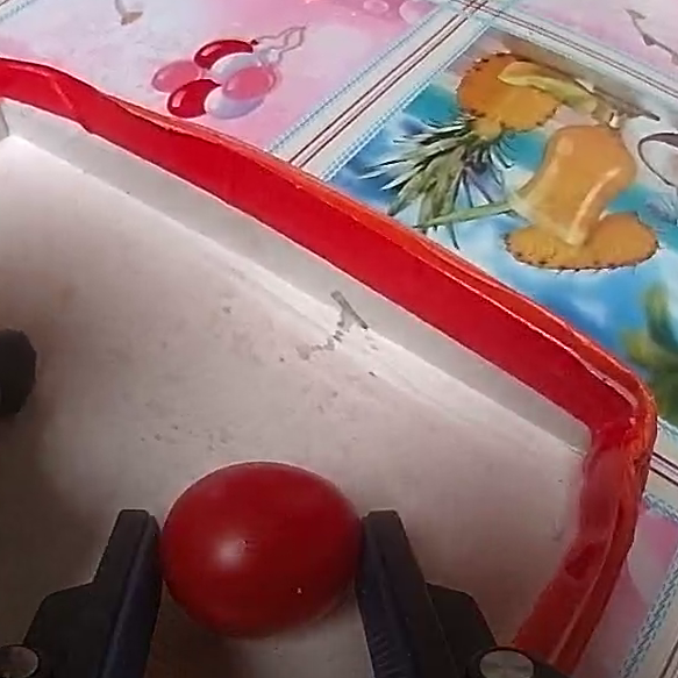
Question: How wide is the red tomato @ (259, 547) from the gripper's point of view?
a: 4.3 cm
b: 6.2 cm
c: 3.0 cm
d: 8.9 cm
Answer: c

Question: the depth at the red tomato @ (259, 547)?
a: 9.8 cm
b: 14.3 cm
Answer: a

